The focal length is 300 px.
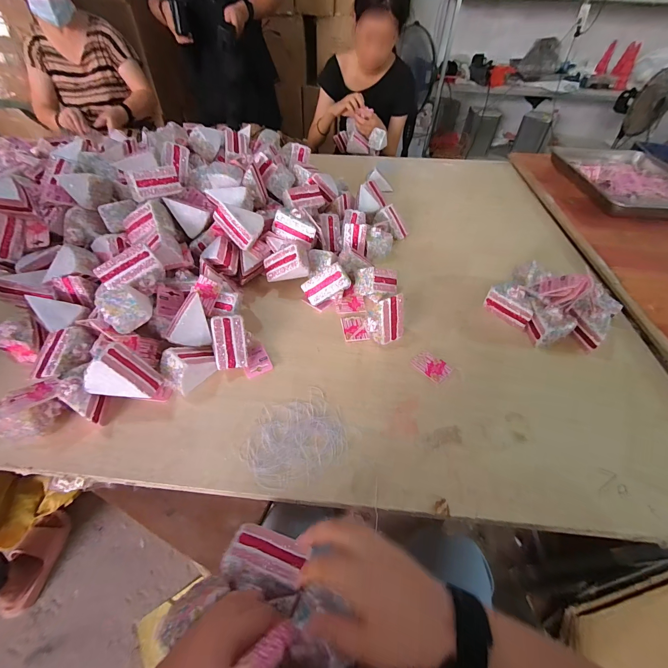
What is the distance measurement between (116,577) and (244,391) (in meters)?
0.856

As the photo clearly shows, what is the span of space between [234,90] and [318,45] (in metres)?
0.861

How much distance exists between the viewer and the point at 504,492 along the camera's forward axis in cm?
39.5

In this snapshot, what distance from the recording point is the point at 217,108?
1.477 m

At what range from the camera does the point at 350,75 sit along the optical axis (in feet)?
4.110

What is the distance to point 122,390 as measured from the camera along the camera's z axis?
16.30 inches

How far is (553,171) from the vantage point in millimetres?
1067

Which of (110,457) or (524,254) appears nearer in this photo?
(110,457)

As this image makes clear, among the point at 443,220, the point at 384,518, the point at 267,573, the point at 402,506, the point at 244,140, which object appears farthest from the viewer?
the point at 443,220

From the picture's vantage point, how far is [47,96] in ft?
3.846

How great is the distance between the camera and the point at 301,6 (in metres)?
1.671

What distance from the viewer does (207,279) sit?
52.5 cm

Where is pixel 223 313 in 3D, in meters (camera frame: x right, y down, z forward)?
(-0.190, -0.035, 0.518)

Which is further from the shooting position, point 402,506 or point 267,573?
point 402,506

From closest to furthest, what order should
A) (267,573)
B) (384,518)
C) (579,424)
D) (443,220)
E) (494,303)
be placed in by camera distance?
(267,573) → (579,424) → (494,303) → (384,518) → (443,220)

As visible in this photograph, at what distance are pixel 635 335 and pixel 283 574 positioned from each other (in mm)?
705

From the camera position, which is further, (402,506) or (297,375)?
(297,375)

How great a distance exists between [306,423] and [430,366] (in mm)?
228

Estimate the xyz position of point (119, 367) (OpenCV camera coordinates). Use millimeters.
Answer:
(-289, 46, 408)

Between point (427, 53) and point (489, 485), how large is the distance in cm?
210.1

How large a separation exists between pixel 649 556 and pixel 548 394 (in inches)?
19.11

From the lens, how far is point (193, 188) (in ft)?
2.116

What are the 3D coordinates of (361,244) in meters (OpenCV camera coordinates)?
(0.060, -0.198, 0.671)
